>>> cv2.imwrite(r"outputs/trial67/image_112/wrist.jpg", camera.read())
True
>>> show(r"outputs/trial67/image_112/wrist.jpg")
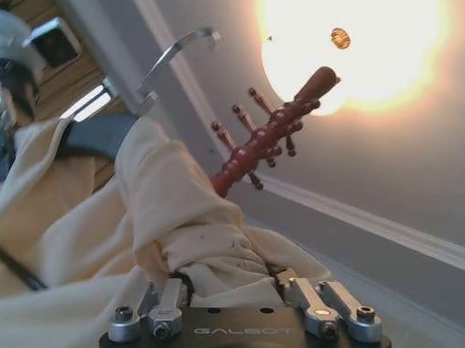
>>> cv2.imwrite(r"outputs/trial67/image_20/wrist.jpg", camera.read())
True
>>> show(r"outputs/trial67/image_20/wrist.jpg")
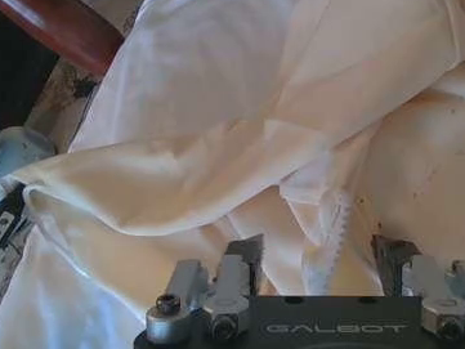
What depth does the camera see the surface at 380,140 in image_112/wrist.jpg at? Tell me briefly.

8.4 feet or so.

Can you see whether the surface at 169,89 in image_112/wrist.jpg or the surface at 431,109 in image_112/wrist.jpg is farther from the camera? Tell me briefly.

That's the surface at 169,89 in image_112/wrist.jpg.

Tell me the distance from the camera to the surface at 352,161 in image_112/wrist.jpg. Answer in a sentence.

The camera is 9.6 feet from the surface at 352,161 in image_112/wrist.jpg.

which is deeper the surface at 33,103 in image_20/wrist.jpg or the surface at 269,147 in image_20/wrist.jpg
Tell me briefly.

The surface at 33,103 in image_20/wrist.jpg is deeper.

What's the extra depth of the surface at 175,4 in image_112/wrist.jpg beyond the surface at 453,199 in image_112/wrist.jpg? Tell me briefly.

My estimate is 2.6 feet.

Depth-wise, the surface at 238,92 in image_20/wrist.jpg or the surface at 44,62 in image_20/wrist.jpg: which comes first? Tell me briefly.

the surface at 238,92 in image_20/wrist.jpg

